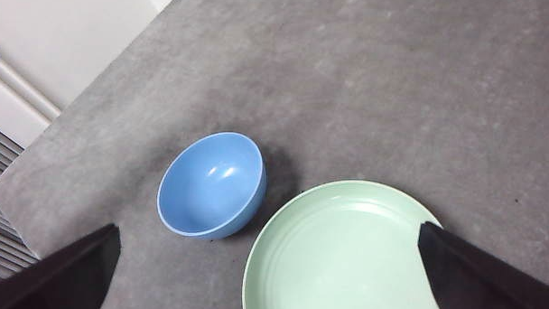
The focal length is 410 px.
Relative to the claw's center line in the wrist camera, how far up or down is the green plate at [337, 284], in m?
Answer: I'd say 0.199 meters down.
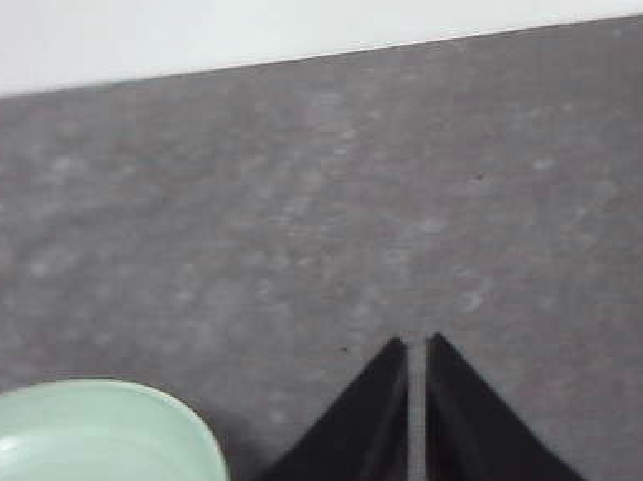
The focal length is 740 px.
Relative to the claw's center line in the wrist camera, how far up or down is the green plate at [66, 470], in m?
Answer: I'd say 0.154 meters down.
